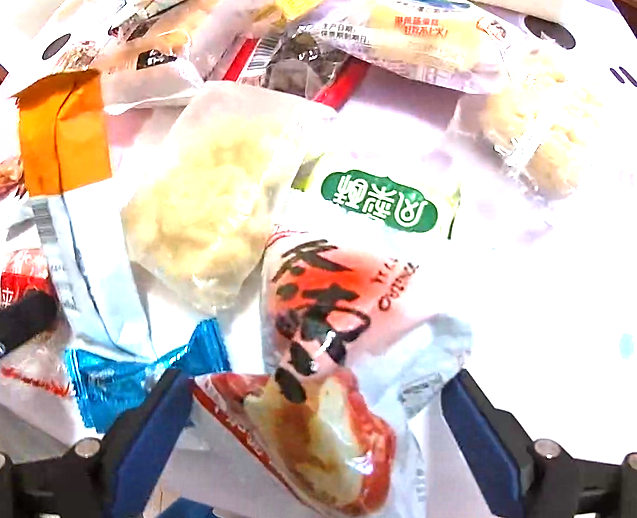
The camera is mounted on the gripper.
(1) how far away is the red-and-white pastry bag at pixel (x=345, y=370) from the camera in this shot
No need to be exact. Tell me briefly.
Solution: That's 7 centimetres.
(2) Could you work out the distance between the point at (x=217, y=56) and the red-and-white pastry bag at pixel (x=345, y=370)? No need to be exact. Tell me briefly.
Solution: Straight line: 18 centimetres.
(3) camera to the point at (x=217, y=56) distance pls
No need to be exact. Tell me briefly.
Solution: About 17 centimetres from the camera.
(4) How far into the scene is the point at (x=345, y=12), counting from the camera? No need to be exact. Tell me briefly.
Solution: It's about 14 centimetres away.
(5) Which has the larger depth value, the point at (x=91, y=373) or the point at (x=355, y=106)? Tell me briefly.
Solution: The point at (x=355, y=106) is deeper.
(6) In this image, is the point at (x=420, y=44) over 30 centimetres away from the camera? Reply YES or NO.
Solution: NO
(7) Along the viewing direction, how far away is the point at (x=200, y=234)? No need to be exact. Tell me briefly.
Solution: The depth is 12 centimetres.
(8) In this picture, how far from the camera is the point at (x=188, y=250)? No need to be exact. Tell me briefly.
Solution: The camera is 12 centimetres from the point at (x=188, y=250).
